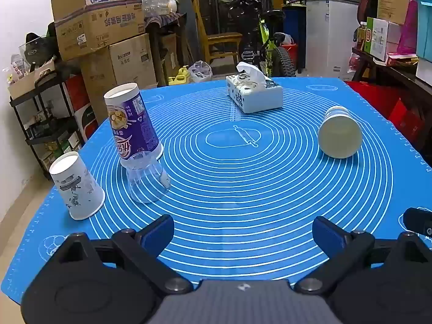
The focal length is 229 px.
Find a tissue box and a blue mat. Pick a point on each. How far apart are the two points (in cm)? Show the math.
Tissue box: pixel (253, 93), depth ≈ 44.0 cm
Blue mat: pixel (244, 196), depth ≈ 28.4 cm
Offset in the image plane ≈ 18.3 cm
Depth offset = 44.0 − 28.4 = 15.6 cm
Total distance = √(offset in the image plane² + depth offset²) = √(18.3² + 15.6²) = 24.0 cm
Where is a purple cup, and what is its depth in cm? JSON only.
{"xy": [131, 123], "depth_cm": 30.0}
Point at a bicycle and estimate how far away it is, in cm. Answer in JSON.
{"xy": [266, 43], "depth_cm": 117.0}
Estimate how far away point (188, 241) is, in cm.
23.3
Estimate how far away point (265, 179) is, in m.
0.307
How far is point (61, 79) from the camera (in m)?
0.829
